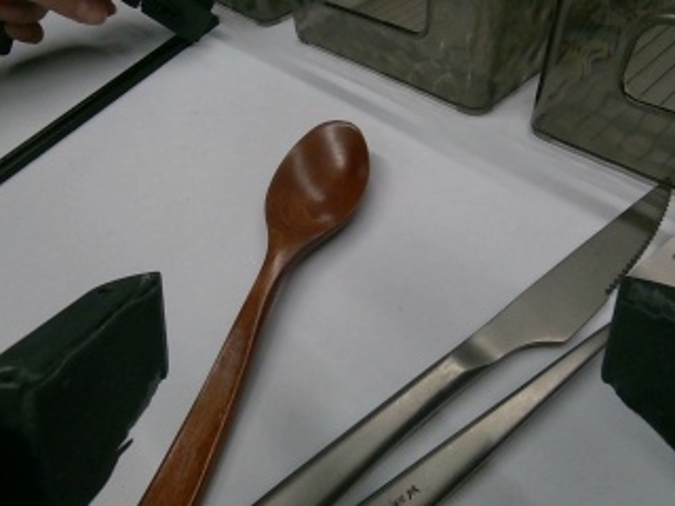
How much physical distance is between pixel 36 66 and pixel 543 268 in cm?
36.5

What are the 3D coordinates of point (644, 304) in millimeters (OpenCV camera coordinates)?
(51, 9, 75)

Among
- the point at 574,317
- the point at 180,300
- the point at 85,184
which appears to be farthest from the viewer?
the point at 85,184

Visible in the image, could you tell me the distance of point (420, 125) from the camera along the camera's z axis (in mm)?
226

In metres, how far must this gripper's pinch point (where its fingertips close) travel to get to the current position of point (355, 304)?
0.054

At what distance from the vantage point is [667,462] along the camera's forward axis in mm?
120

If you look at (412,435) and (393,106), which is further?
(393,106)

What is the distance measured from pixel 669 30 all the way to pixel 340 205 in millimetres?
128

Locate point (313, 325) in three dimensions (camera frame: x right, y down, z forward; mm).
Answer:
(-9, 26, 162)

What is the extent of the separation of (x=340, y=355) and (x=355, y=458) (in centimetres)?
3.4

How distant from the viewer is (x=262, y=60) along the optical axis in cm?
29.1

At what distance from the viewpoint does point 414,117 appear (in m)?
0.231

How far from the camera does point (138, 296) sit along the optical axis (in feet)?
0.244

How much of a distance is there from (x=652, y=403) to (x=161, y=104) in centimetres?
27.6

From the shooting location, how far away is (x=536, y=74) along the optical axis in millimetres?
241

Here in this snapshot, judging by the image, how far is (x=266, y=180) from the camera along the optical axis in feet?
0.706

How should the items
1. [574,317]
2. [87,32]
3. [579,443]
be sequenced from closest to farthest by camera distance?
[579,443] < [574,317] < [87,32]

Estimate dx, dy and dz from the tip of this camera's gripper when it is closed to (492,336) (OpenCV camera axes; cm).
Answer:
(4.1, 2.0, 3.6)

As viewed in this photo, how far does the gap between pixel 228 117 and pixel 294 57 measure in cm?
6.6

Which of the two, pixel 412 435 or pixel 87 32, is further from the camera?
pixel 87 32

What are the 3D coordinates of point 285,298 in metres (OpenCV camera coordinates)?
(-0.019, 0.017, 0.171)

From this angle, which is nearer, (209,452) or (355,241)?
(209,452)

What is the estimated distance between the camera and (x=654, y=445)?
0.123 m

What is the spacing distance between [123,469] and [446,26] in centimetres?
21.7

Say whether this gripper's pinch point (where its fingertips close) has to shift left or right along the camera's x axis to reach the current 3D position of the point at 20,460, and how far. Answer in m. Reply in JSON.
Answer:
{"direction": "left", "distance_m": 0.046}

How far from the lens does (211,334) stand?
165 mm

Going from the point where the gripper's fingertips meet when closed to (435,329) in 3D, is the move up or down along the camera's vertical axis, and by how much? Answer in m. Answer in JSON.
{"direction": "down", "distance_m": 0.019}
